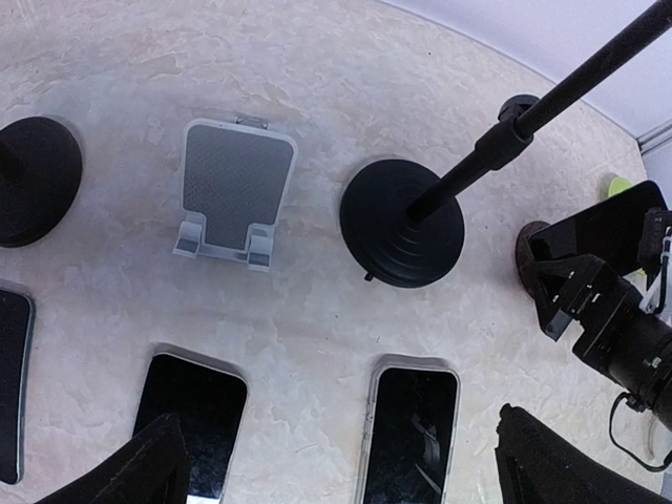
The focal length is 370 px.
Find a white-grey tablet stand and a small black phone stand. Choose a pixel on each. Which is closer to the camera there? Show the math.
White-grey tablet stand: pixel (236, 189), depth ≈ 21.1 cm
Small black phone stand: pixel (529, 245), depth ≈ 31.8 cm
Depths: 21.1 < 31.8
Closer to the camera: white-grey tablet stand
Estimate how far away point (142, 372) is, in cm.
22.2
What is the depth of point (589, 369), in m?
0.343
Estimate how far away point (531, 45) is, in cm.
45.3
